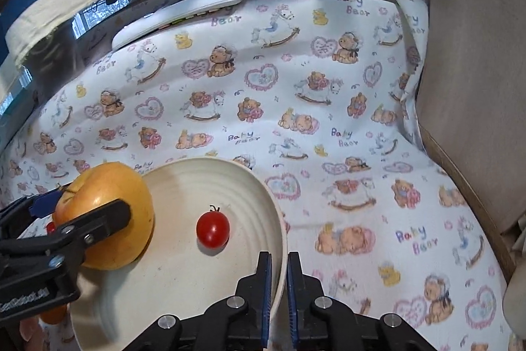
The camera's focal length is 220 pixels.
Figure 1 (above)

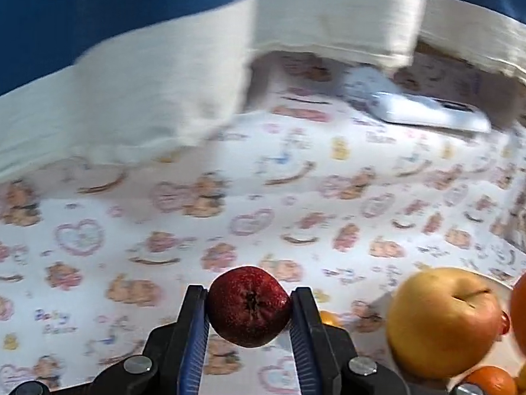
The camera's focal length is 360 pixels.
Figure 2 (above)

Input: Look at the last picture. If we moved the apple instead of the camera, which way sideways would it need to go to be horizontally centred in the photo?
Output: Left
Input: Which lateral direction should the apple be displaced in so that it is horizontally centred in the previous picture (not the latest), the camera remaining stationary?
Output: Right
